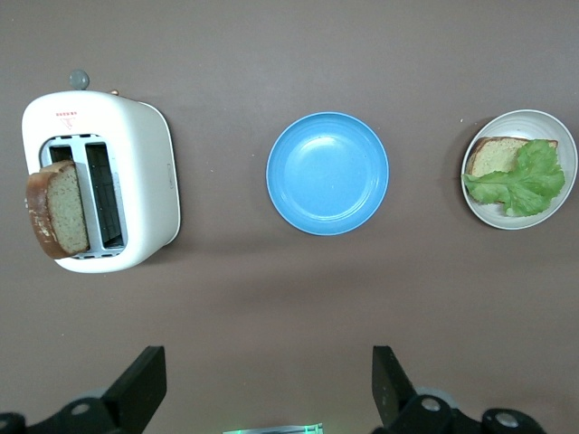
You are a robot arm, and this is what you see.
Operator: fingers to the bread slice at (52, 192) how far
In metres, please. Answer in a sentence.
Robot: The separation between the fingertips and the bread slice at (52, 192) measures 0.333 m.
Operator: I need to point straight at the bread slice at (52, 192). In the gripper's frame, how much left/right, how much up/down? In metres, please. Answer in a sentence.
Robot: It's 0.245 m left and 0.075 m up in the gripper's frame.
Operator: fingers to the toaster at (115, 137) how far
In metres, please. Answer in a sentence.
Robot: The separation between the fingertips and the toaster at (115, 137) measures 0.355 m.
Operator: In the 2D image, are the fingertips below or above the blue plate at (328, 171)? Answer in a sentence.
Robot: In the 2D image, the fingertips are below the blue plate at (328, 171).
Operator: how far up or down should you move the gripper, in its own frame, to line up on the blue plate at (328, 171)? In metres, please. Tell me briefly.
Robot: Go 0.107 m up.
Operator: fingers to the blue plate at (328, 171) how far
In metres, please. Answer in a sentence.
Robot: The separation between the fingertips and the blue plate at (328, 171) measures 0.448 m.
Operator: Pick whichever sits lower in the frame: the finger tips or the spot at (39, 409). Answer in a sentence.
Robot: The spot at (39, 409) is lower in the frame.
